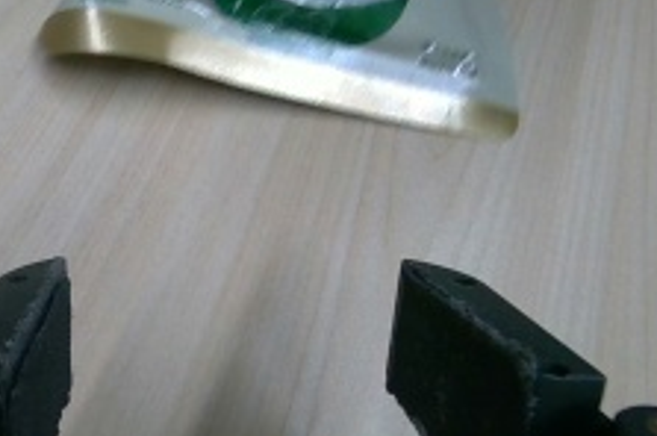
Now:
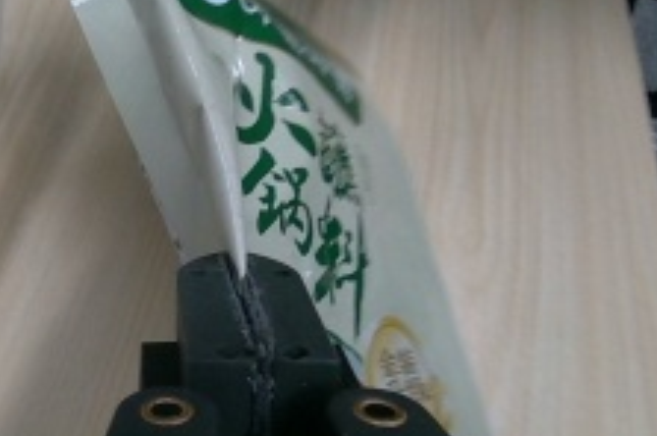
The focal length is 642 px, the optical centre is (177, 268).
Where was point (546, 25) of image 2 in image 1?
out of view
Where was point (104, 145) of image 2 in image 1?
out of view
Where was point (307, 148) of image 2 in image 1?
out of view
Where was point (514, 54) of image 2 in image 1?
out of view
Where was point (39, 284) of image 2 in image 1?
out of view
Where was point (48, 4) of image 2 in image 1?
out of view
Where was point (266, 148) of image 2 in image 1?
out of view
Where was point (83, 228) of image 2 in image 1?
out of view
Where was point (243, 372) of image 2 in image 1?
on the gripper
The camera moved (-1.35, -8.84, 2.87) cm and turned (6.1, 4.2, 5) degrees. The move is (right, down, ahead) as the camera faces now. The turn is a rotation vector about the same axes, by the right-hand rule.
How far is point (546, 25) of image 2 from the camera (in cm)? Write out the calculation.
Match in image 1: out of view, so can't triangulate
Depth by eye ≈ 25.4 cm
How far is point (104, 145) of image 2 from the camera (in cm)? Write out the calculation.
Match in image 1: out of view, so can't triangulate
Depth by eye ≈ 18.7 cm
